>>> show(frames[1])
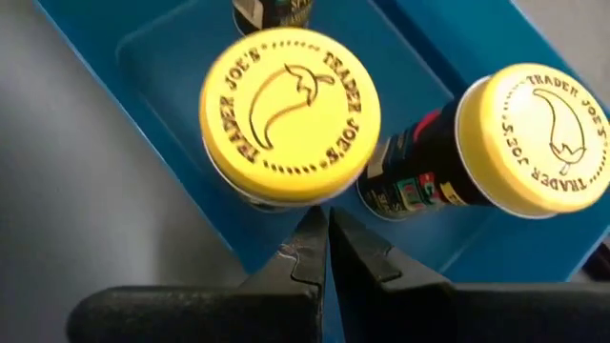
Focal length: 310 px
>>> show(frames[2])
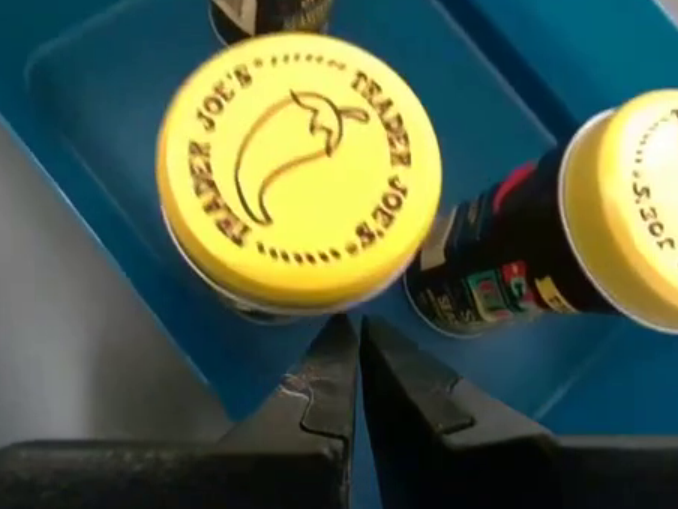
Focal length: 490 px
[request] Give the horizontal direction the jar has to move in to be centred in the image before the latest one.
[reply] left
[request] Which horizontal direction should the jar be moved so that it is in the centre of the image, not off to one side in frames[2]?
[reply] left
